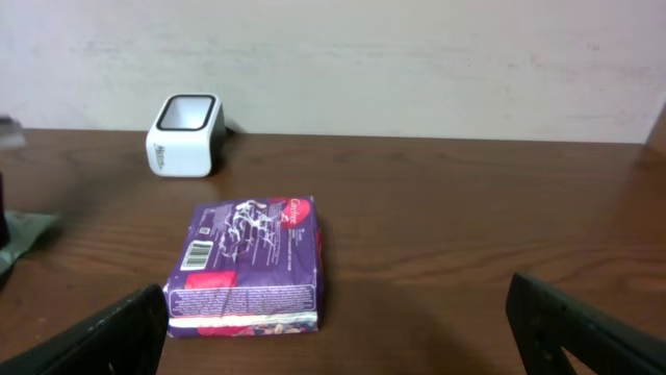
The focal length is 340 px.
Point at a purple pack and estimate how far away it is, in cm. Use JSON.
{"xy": [244, 288], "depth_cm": 24.2}
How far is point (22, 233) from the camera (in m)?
0.363
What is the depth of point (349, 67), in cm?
54.5
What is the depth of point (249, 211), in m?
0.309
